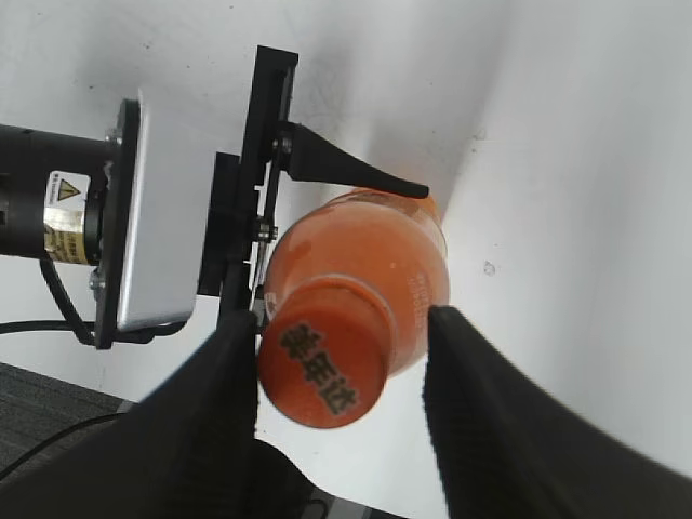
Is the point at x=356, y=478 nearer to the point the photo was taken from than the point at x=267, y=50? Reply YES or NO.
NO
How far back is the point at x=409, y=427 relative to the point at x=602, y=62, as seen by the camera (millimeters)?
roughly 53 mm
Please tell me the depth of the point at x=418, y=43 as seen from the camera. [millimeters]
roughly 328 mm
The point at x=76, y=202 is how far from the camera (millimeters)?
roughly 216 mm
